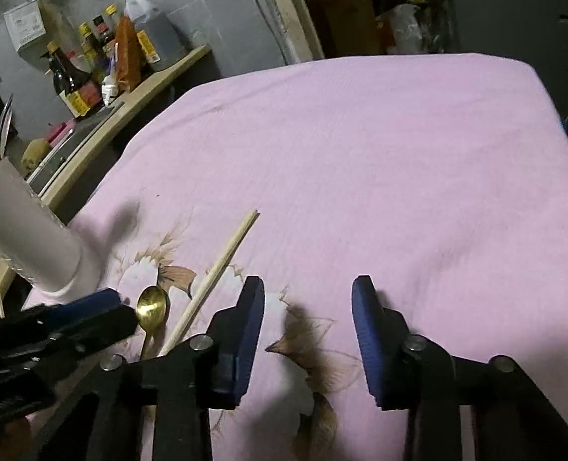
the chopstick at [223, 265] range from camera = 0.177 m
the spot at [549, 230] or the spot at [431, 17] farther away = the spot at [431, 17]
depth to the spot at [200, 66] = 0.710 m
